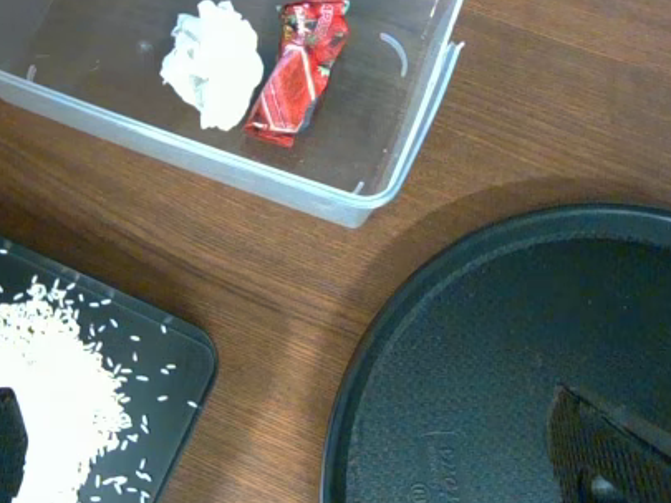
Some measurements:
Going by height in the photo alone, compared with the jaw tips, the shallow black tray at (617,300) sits higher.
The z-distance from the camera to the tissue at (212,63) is 36.8 centimetres.
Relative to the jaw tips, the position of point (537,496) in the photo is lower.
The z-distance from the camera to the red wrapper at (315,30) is 38.2 centimetres.
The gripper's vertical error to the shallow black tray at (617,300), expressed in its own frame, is 12.7 centimetres down.
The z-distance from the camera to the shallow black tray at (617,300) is 35.2 centimetres.
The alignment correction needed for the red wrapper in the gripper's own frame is 1.9 centimetres to the right and 2.8 centimetres up.
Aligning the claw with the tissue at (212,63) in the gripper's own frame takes 5.2 centimetres to the left and 0.9 centimetres up.
